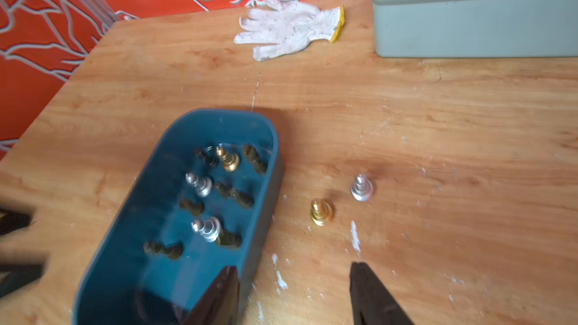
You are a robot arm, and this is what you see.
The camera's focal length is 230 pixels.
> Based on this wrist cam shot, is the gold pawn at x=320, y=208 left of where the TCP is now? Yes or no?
No.
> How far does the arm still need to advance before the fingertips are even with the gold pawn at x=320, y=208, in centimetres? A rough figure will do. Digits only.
13
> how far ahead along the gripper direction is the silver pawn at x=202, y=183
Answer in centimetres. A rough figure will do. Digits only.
19
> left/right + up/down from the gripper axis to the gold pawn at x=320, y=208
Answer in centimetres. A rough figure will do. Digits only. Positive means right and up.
(3, -8)
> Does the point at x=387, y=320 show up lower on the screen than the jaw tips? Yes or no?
Yes.
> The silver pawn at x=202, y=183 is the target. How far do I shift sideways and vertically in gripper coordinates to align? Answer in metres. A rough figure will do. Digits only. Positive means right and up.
(-0.13, -0.09)
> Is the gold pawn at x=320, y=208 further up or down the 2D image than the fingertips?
Up.
